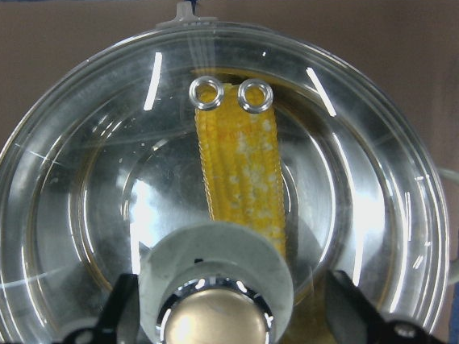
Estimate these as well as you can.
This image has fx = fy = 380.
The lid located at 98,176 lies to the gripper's left.
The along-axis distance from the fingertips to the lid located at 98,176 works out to 5 inches.
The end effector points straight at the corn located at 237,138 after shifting 0 inches to the right and 2 inches up.
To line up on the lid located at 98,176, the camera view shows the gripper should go up.
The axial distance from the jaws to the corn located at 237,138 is 3 inches.
